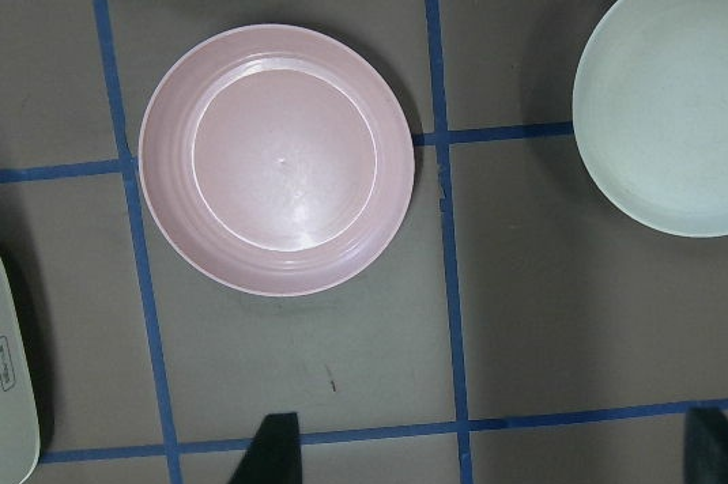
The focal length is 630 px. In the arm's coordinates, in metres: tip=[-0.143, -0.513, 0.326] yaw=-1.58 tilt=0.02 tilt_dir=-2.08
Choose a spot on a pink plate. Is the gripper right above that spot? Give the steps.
Pink plate: at (276, 155)
Spot straight below the gripper: (449, 218)
Offset right in the image: about -0.132 m
Offset up in the image: about 0.053 m
Image right, in the arm's axes = (cos(yaw), sin(yaw)) = (cos(-1.58), sin(-1.58)) = (-0.009, -1.000)
Image up, in the arm's axes = (-sin(yaw), cos(yaw)) = (1.000, -0.009)
Move = offset right * image right + offset up * image up = -0.132 * (-0.009, -1.000) + 0.053 * (1.000, -0.009) = (0.054, 0.132) m
Target = tip + move = (-0.143, -0.513) + (0.054, 0.132) = (-0.089, -0.381) m
Length of the move = sqrt(0.054^2 + 0.132^2) = 0.143 m
Lined up (within 0.02 m)? 0.143 >= 0.02, so no
